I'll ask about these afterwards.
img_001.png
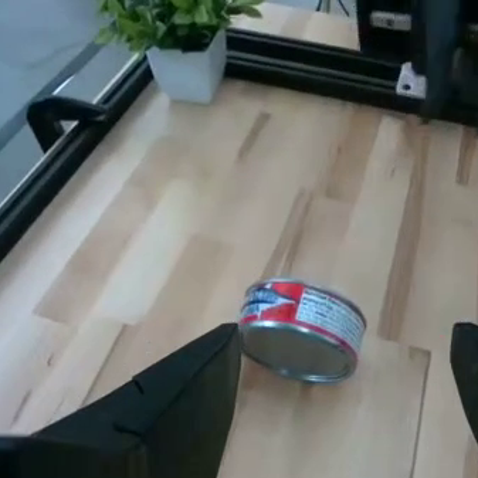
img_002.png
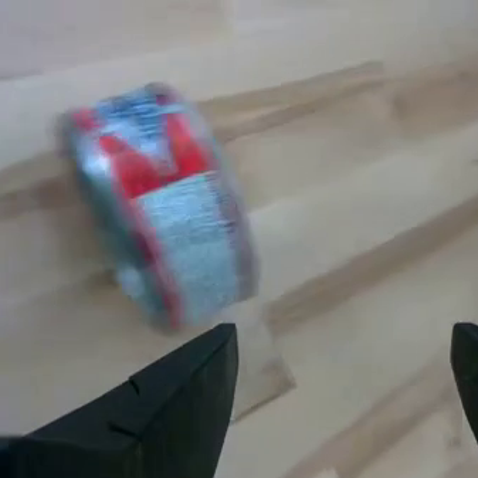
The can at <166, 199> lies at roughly 130 mm from the camera.
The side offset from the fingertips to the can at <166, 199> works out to 50 mm left.
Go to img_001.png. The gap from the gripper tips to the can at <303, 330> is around 162 mm.
